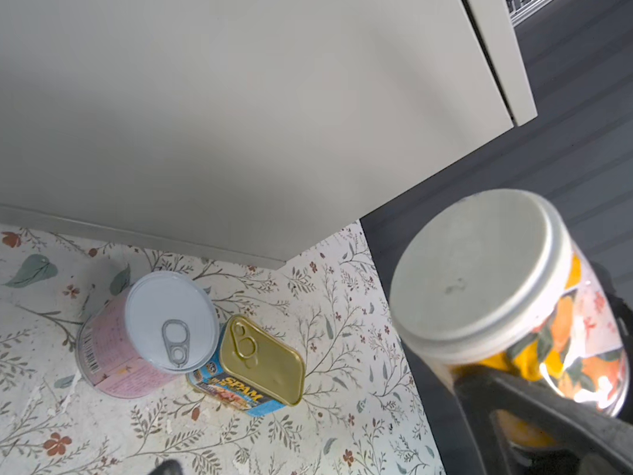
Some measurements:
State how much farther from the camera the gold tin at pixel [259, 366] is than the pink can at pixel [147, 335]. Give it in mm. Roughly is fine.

roughly 81 millimeters

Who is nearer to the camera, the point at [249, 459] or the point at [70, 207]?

the point at [70, 207]

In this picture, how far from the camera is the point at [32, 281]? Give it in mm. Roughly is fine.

roughly 315 millimeters

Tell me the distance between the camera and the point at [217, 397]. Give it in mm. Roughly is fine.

roughly 376 millimeters

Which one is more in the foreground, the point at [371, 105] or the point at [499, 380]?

the point at [499, 380]

